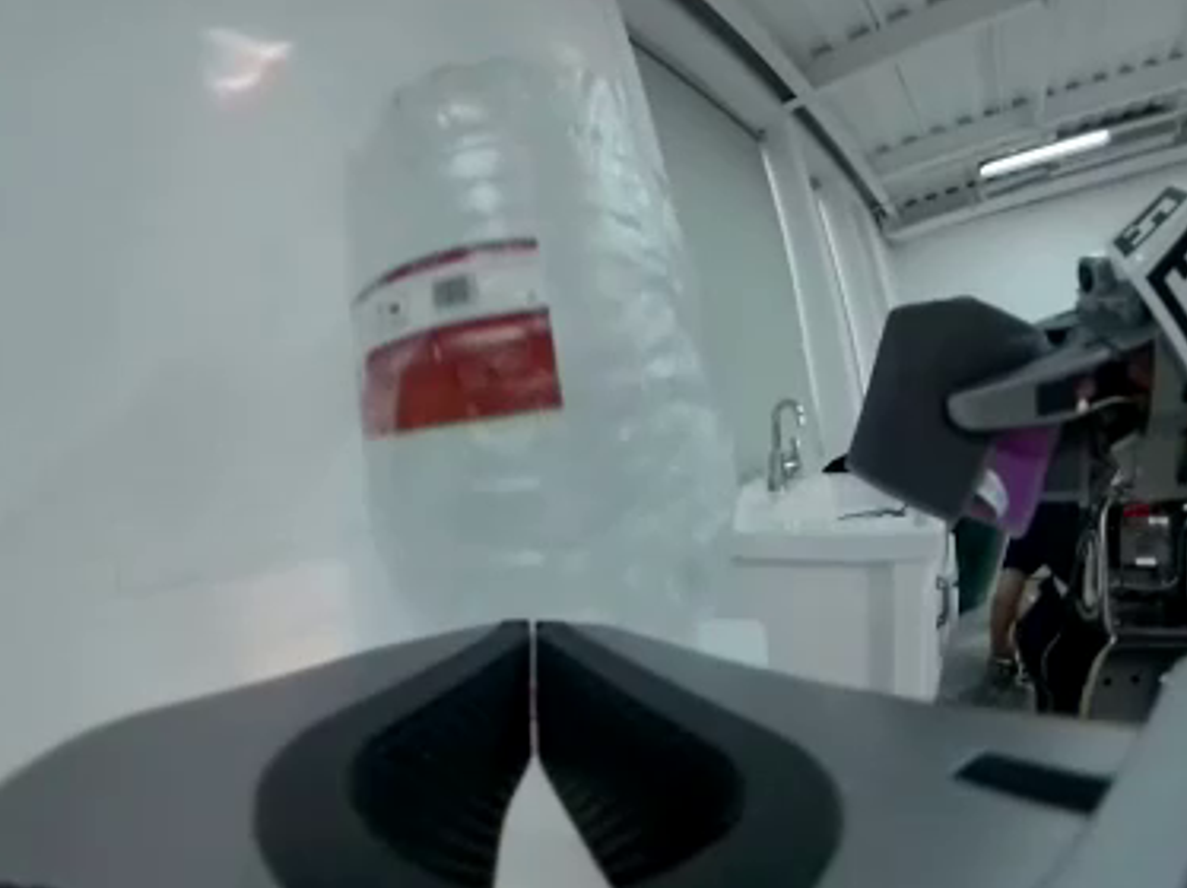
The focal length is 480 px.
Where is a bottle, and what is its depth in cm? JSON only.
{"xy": [550, 467], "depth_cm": 25.1}
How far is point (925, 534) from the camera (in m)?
0.630
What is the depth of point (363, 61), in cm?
66.2
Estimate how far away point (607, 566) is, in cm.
26.2
